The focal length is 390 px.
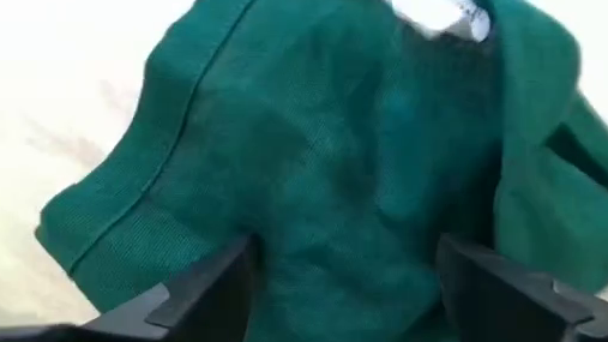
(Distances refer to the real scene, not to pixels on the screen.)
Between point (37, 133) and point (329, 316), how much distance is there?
11.3 centimetres

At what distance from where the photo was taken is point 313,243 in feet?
0.373

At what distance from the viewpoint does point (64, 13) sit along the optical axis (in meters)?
0.128

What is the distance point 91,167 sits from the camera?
5.34 inches

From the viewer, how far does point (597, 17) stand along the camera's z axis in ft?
0.438

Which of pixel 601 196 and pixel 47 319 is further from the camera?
pixel 47 319

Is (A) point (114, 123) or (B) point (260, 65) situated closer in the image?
(B) point (260, 65)

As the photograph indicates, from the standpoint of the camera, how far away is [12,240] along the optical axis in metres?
0.137

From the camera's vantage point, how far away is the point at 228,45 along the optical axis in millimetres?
113

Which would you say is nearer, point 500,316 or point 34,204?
point 500,316

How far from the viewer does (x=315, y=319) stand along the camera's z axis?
11.6 cm

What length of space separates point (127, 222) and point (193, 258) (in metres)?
0.022

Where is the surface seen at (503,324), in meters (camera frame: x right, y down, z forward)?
(0.038, 0.030, 0.073)

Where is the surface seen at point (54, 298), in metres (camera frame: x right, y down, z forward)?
(-0.090, 0.046, 0.141)

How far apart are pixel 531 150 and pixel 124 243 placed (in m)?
0.120

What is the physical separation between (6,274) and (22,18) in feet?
0.287

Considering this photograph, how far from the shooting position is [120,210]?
0.117 metres

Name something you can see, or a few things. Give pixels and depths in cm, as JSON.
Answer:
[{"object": "dark green towel", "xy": [341, 169], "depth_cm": 11.3}]
